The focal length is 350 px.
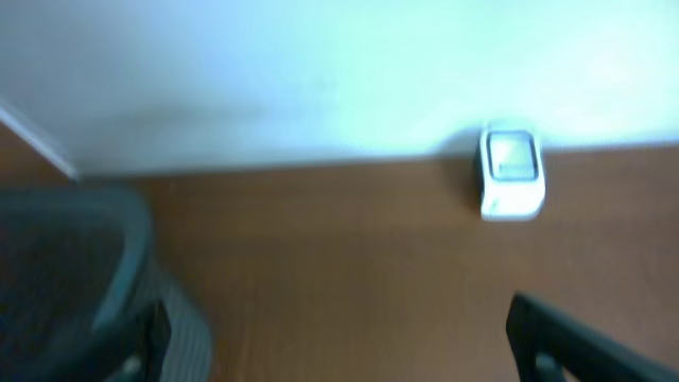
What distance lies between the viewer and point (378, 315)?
485 millimetres

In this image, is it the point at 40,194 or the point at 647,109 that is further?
the point at 647,109

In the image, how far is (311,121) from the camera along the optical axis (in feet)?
1.922

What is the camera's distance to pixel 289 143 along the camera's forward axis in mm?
632

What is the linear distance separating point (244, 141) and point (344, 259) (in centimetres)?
28.1

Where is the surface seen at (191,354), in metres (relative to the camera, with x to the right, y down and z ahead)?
(-0.173, 0.189, 0.397)

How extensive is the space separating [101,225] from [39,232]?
75 mm

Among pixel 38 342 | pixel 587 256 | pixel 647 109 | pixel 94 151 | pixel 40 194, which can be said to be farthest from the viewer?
pixel 94 151

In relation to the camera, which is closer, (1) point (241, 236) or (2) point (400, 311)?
(2) point (400, 311)

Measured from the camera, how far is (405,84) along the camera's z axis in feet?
1.711

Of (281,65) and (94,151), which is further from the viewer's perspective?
(94,151)

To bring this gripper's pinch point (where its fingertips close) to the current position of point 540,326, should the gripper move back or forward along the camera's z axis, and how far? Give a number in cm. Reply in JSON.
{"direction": "back", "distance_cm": 1.8}

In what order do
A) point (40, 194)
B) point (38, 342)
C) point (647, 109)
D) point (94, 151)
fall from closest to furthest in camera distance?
point (40, 194) < point (38, 342) < point (647, 109) < point (94, 151)

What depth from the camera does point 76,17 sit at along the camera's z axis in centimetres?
44.0

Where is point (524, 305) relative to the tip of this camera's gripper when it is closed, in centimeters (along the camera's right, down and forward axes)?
(4.7, -0.5, -0.9)

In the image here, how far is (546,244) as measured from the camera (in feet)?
1.724

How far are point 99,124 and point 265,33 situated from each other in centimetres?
35.9

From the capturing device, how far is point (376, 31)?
451mm

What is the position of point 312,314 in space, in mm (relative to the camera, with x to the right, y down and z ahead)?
(-40, 175, 493)

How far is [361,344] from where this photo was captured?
1.524ft

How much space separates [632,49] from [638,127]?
0.192 meters

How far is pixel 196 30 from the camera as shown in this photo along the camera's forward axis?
1.486ft

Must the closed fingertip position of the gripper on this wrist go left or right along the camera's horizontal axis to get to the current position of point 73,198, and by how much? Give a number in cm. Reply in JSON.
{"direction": "left", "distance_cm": 22.9}

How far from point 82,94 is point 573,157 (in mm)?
836

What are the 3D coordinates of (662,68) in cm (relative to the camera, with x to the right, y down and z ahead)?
(46.6, -17.9, 49.4)

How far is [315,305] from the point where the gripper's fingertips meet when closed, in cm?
42.7

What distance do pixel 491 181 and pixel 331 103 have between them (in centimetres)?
27.6
